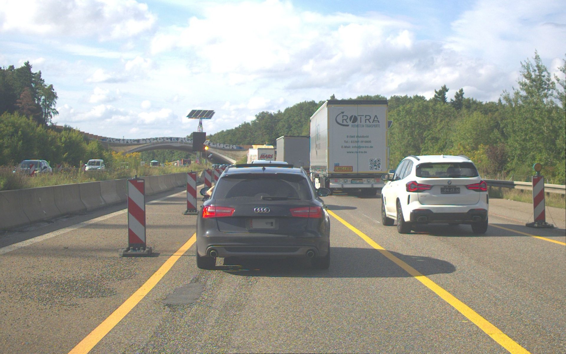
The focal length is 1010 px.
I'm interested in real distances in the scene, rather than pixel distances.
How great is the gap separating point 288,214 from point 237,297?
1942 mm

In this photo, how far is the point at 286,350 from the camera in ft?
26.7

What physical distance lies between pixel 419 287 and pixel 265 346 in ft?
14.0

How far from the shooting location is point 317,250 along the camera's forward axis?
13.1 m

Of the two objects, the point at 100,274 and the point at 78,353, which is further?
the point at 100,274

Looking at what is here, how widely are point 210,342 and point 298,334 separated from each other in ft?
2.74

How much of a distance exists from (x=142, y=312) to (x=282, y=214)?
3.26 metres

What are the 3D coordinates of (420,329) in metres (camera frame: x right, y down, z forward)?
(1.26, 1.40, 9.14)

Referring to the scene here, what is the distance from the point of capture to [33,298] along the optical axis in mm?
11036

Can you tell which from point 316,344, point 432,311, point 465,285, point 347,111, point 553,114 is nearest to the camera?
point 316,344

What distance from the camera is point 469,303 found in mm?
10992

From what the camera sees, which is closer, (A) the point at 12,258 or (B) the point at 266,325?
(B) the point at 266,325

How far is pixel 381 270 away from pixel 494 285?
6.63ft

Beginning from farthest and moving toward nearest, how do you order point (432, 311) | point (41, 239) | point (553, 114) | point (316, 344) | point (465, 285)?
point (553, 114)
point (41, 239)
point (465, 285)
point (432, 311)
point (316, 344)

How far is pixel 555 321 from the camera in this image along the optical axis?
9761 millimetres

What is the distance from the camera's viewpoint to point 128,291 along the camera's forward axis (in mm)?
11690

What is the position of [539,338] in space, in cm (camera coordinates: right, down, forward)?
(224, 142, 877)

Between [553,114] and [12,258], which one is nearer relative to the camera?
[12,258]

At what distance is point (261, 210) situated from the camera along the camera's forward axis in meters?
13.1

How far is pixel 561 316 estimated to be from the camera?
9.94m

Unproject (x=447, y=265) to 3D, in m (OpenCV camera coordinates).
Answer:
(2.47, 1.34, 14.93)

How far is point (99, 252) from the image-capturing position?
16.3m

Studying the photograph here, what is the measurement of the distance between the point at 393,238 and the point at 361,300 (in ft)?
29.7
